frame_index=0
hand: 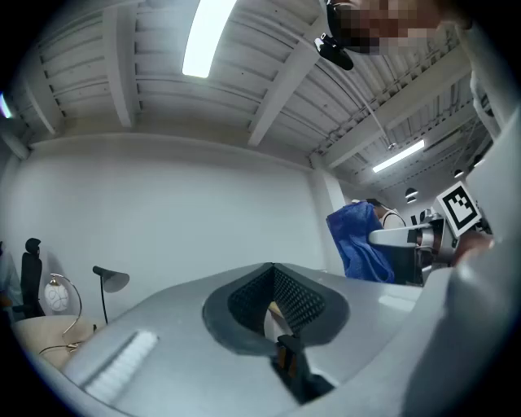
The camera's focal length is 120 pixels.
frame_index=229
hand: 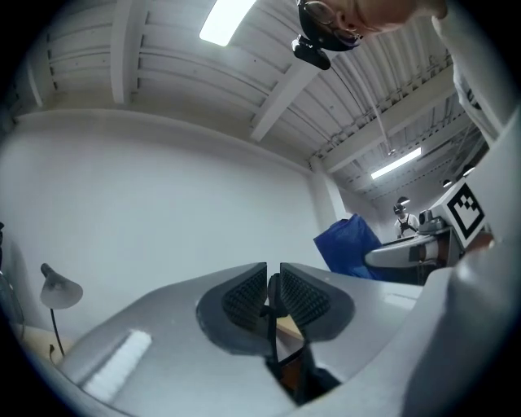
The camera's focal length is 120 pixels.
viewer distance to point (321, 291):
2 inches
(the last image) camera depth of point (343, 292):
2 inches
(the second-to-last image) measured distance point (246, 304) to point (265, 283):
1 inch
